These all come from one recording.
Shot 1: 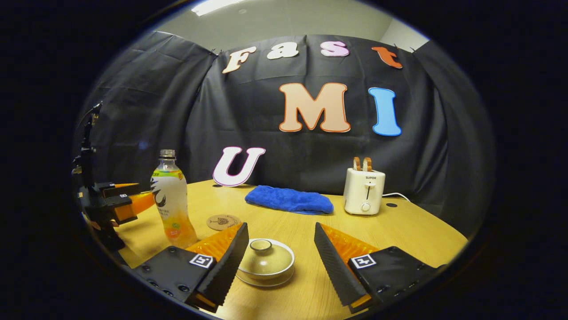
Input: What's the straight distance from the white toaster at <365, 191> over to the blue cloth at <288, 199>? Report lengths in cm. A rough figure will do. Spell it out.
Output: twenty-eight centimetres
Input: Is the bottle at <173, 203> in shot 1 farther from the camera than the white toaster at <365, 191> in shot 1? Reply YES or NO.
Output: NO
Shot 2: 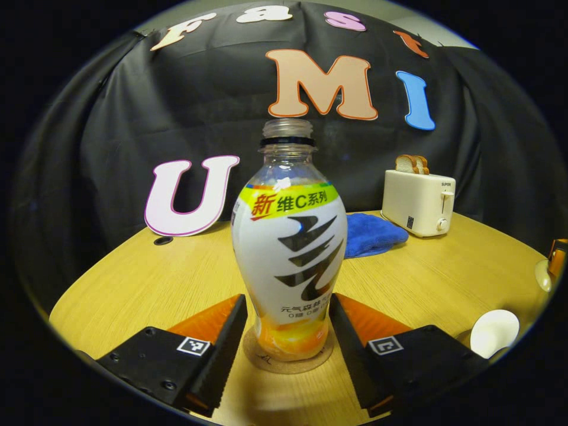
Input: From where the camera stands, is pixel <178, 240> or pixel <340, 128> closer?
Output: pixel <178, 240>
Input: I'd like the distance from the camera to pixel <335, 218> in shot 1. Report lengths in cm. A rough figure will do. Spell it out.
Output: forty-two centimetres
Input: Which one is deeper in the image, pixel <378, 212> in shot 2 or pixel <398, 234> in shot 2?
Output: pixel <378, 212> in shot 2
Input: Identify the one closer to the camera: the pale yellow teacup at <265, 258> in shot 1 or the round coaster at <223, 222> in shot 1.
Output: the pale yellow teacup
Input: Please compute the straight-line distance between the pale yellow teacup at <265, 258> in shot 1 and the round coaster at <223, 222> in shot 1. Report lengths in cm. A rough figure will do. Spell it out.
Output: twenty-five centimetres
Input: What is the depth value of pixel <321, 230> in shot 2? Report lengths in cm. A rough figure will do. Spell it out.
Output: eight centimetres
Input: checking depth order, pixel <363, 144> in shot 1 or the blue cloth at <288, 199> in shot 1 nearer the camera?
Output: the blue cloth at <288, 199> in shot 1
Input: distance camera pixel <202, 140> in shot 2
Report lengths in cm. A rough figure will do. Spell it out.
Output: fifty-four centimetres
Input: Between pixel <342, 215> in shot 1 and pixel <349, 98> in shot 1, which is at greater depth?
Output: pixel <349, 98> in shot 1
